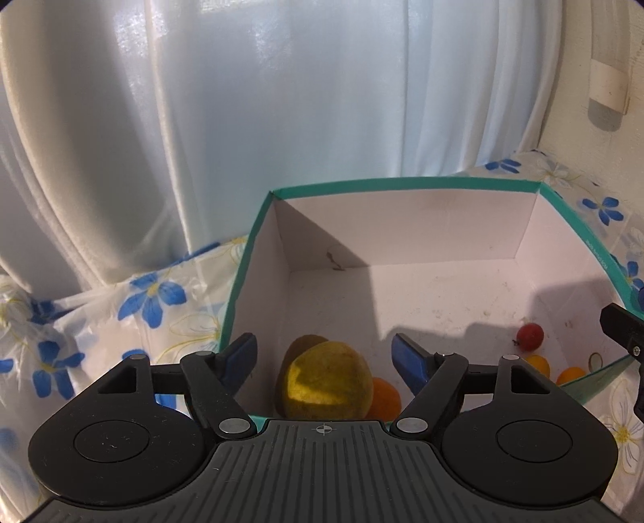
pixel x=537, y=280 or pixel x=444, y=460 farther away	Pixel x=537, y=280
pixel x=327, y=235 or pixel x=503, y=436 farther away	Pixel x=327, y=235
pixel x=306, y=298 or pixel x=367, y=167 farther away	Pixel x=367, y=167
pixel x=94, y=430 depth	1.8 inches
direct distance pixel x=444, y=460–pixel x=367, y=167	15.9 inches
